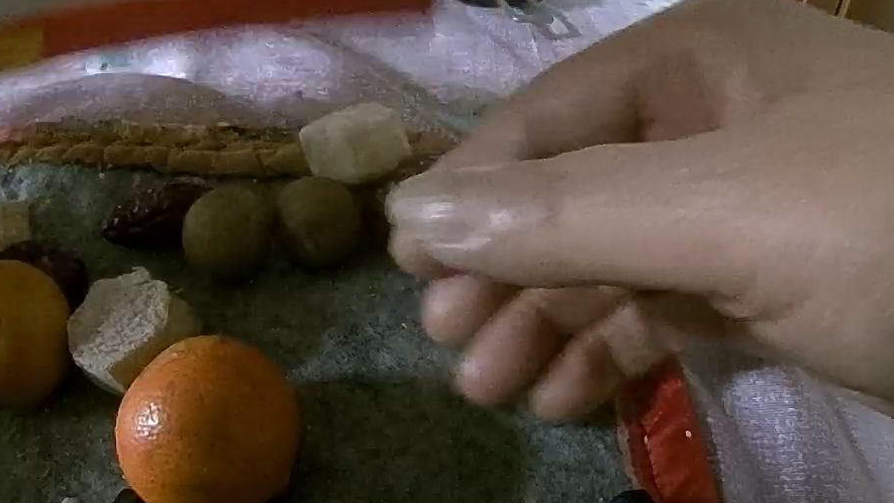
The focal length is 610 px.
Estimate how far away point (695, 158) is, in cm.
6.7
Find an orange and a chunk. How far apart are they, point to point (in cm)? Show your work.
Orange: at (206, 423), depth ≈ 9.6 cm
Chunk: at (354, 146), depth ≈ 14.7 cm
Difference in the image plane ≈ 6.6 cm
Depth difference = 14.7 − 9.6 = 5.1 cm
Distance = √(difference in the image plane² + depth difference²) = √(6.6² + 5.1²) = 8.3 cm
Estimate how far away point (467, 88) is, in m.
0.22
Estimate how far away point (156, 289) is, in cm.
12.7
